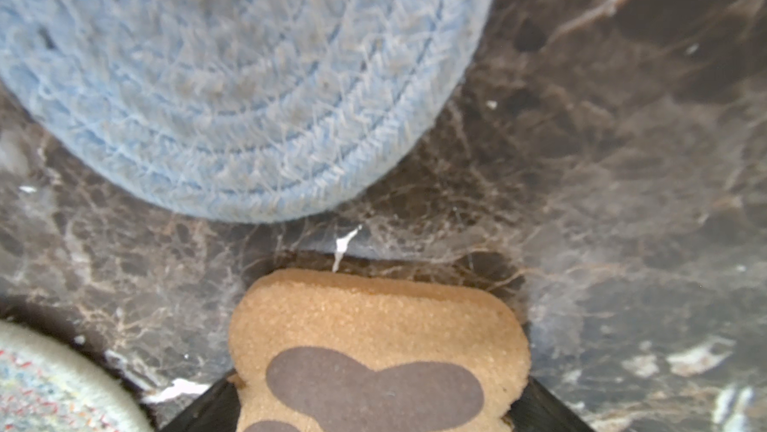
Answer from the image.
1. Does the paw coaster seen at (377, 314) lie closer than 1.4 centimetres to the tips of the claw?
No.
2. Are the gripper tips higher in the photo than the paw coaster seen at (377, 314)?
No.
